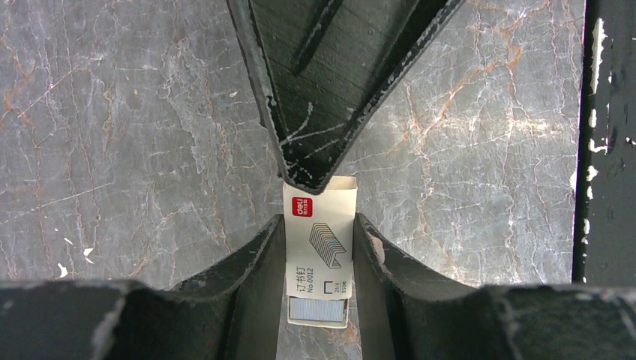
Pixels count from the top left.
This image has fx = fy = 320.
Which one is less deep in the scene, the point at (573, 232) or the point at (148, 100)?
point at (573, 232)
How far into the scene is the point at (222, 162), counting from the camera? (Unit: centimeters) Just the number.
22.5
Which is nearer in depth, the point at (310, 61) or the point at (60, 30)?
point at (310, 61)
Find the depth of the point at (178, 253). (Unit: centimeters) Just the number.
22.8
Please compute the straight-line distance between the point at (60, 30) and the point at (222, 162). (Unit: centimeters) Just the number.
16.2
